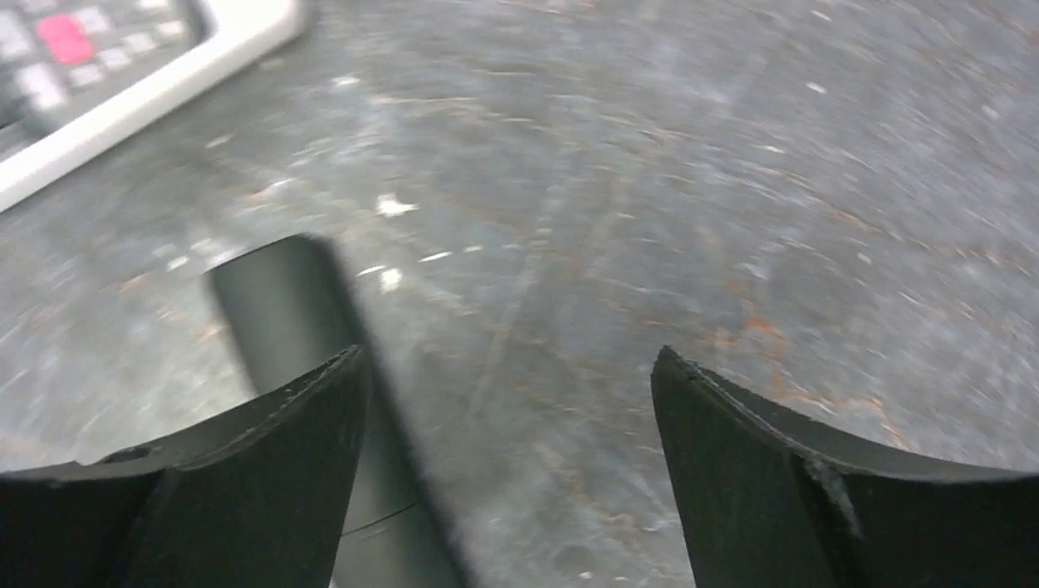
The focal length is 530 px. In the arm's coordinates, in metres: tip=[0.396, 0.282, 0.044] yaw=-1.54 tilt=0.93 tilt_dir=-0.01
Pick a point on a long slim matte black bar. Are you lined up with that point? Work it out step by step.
Long slim matte black bar: pixel (279, 287)
Going straight down, the gripper lands at: (506, 348)
Offset right in the picture ≈ -0.074 m
Offset up in the picture ≈ 0.021 m
Picture right, in the arm's axes = (cos(yaw), sin(yaw)) = (cos(-1.54), sin(-1.54)) = (0.031, -1.000)
Picture up, in the arm's axes = (-sin(yaw), cos(yaw)) = (1.000, 0.031)
Move = offset right · picture right + offset up · picture up = -0.074 · (0.031, -1.000) + 0.021 · (1.000, 0.031) = (0.019, 0.075) m
Goal = tip + move = (0.396, 0.282) + (0.019, 0.075) = (0.415, 0.357) m
Length of the move = √(0.019² + 0.075²) = 0.077 m
Lined up (within 0.02 m)? 0.077 ≥ 0.02, so no
